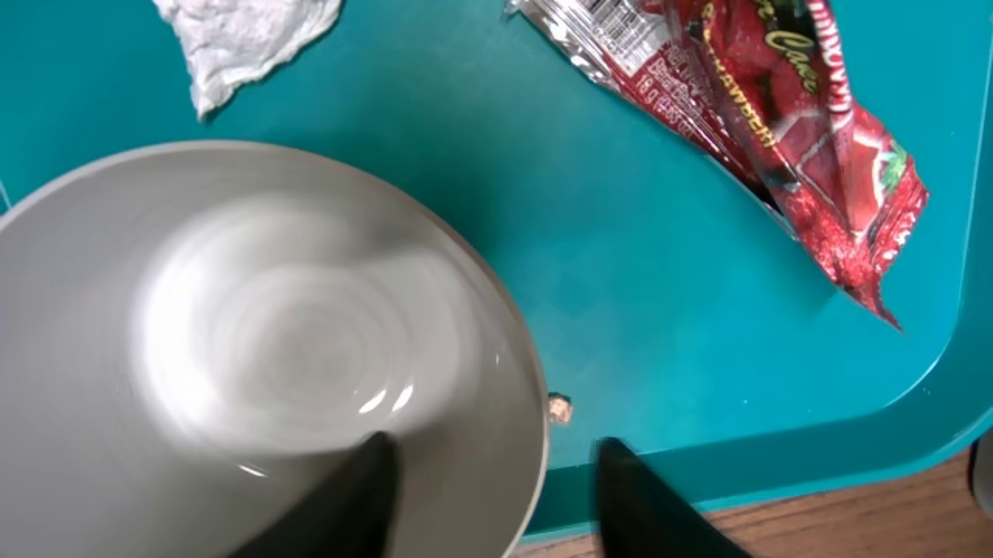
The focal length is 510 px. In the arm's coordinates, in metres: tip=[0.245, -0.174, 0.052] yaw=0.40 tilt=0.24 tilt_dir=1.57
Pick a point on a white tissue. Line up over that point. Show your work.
White tissue: at (242, 36)
Where the gripper would land: (479, 369)
Gap right in the image ≈ -0.056 m
Gap up in the image ≈ 0.082 m
Image right, in the arm's axes = (cos(yaw), sin(yaw)) = (cos(0.40), sin(0.40)) = (0.921, 0.389)
Image up, in the arm's axes = (-sin(yaw), cos(yaw)) = (-0.389, 0.921)
Move = gap right × image right + gap up × image up = -0.056 × (0.921, 0.389) + 0.082 × (-0.389, 0.921) = (-0.083, 0.054) m
Target = tip + move = (0.245, -0.174) + (-0.083, 0.054) = (0.162, -0.120) m
Distance to move = √((-0.083)² + 0.054²) = 0.099 m
Lined up before moving (within 0.02 m)? 0.099 ≥ 0.02, so no
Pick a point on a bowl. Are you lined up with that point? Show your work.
Bowl: at (256, 315)
Where the gripper would land: (479, 369)
Gap right in the image ≈ -0.060 m
Gap up in the image ≈ 0.013 m
Image right, in the arm's axes = (cos(yaw), sin(yaw)) = (cos(0.40), sin(0.40)) = (0.921, 0.389)
Image up, in the arm's axes = (-sin(yaw), cos(yaw)) = (-0.389, 0.921)
Move = gap right × image right + gap up × image up = -0.060 × (0.921, 0.389) + 0.013 × (-0.389, 0.921) = (-0.060, -0.011) m
Target = tip + move = (0.245, -0.174) + (-0.060, -0.011) = (0.185, -0.185) m
Distance to move = √((-0.060)² + (-0.011)²) = 0.061 m
Lined up (within 0.02 m)? 0.061 ≥ 0.02, so no
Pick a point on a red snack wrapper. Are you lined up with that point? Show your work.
Red snack wrapper: at (730, 64)
Where the gripper would land: (479, 369)
Gap right in the image ≈ 0.050 m
Gap up in the image ≈ 0.074 m
Image right, in the arm's axes = (cos(yaw), sin(yaw)) = (cos(0.40), sin(0.40)) = (0.921, 0.389)
Image up, in the arm's axes = (-sin(yaw), cos(yaw)) = (-0.389, 0.921)
Move = gap right × image right + gap up × image up = 0.050 × (0.921, 0.389) + 0.074 × (-0.389, 0.921) = (0.017, 0.088) m
Target = tip + move = (0.245, -0.174) + (0.017, 0.088) = (0.262, -0.086) m
Distance to move = √(0.017² + 0.088²) = 0.090 m
Lined up (within 0.02 m)? 0.090 ≥ 0.02, so no
